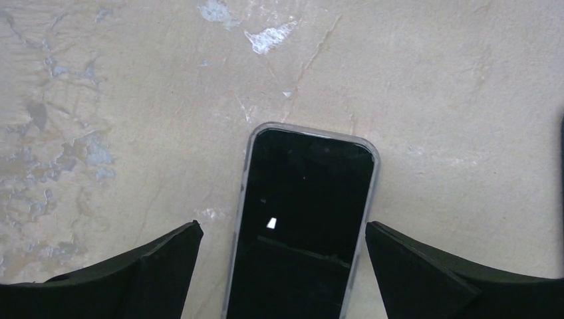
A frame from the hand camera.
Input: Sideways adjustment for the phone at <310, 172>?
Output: right 0.015 m
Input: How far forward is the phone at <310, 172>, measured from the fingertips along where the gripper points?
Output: 0.029 m
